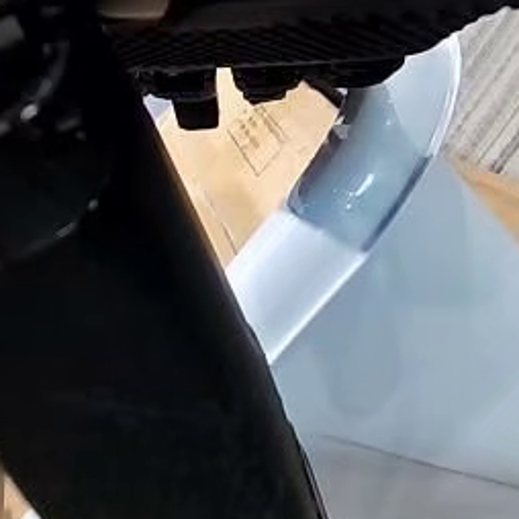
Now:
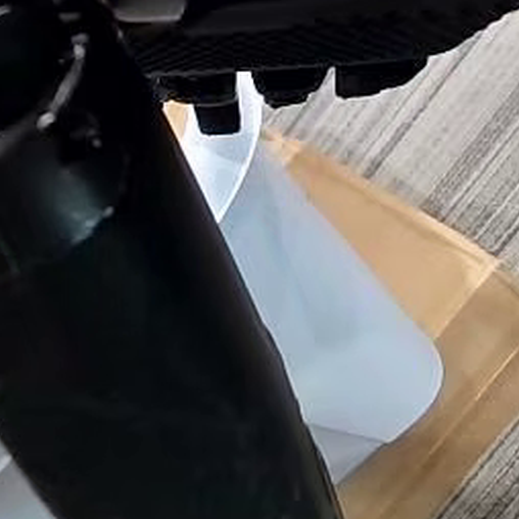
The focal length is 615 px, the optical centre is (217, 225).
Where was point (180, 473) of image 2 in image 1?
on the gripper
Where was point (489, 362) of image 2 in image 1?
out of view
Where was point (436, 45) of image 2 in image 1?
on the gripper
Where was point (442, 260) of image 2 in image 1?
out of view
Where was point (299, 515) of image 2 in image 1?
on the gripper
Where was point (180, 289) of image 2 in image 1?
on the gripper
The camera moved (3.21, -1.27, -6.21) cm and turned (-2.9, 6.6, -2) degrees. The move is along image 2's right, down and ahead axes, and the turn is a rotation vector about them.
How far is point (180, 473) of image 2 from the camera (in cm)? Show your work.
Same point in image 1: it moves with the camera, so can't triangulate
Depth by eye ≈ 7.5 cm
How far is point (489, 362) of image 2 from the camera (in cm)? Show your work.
Same point in image 1: out of view, so can't triangulate
Depth by eye ≈ 48.7 cm
